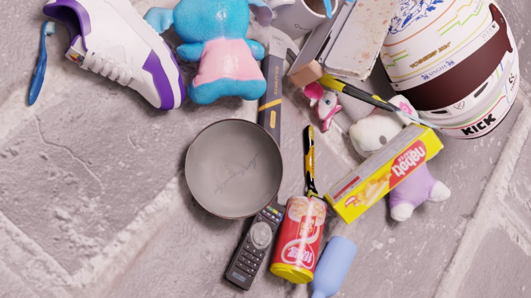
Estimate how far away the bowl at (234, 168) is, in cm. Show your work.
Edges: (234, 118), (234, 219)
True size across the view ≈ 15.2 cm
Size in the image = 219 − 118 = 101 px
Focal length ≈ 620 px
Depth = focal length × true size ÷ size in the image = 620 × 15.2 ÷ 101 = 93.3 cm
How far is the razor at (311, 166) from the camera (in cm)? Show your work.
Edges: (306, 126), (312, 197)
True size across the view ≈ 12.1 cm
Size in the image = √((312 − 306)² + (197 − 126)²) = 71 px
Depth = focal length × true size ÷ size in the image = 620 × 12.1 ÷ 71 = 105.7 cm
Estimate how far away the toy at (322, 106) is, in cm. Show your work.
Edges: (306, 85), (328, 129)
True size across the view ≈ 8.6 cm
Size in the image = √((328 − 306)² + (129 − 85)²) = 49 px
Depth = focal length × true size ÷ size in the image = 620 × 8.6 ÷ 49 = 108.8 cm
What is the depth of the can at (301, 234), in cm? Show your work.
Edges: (313, 196), (291, 282)
True size across the view ≈ 13.9 cm
Size in the image = √((313 − 291)² + (282 − 196)²) = 89 px
Depth = focal length × true size ÷ size in the image = 620 × 13.9 ÷ 89 = 96.8 cm
